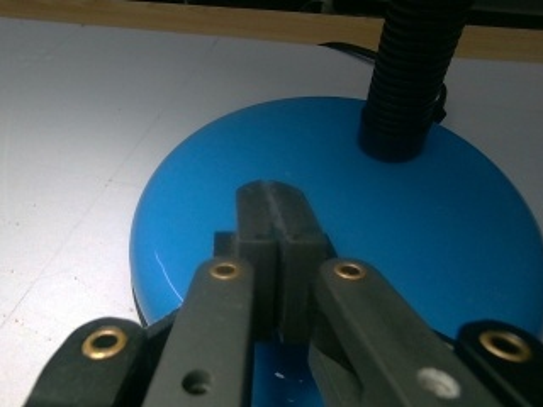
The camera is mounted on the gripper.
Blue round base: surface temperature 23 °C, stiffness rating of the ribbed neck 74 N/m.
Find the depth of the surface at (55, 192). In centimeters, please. 16.4
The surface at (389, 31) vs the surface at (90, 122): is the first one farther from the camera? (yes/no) no
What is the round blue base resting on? The round blue base is resting on a pale, flat surface.
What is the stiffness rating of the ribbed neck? 74 N/m
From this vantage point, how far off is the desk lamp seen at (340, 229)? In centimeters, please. 12.1
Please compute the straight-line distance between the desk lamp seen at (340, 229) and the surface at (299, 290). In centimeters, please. 4.6
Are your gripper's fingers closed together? Yes, they are.
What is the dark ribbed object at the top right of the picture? It is a black, ribbed, flexible-looking neck rising from a round base.
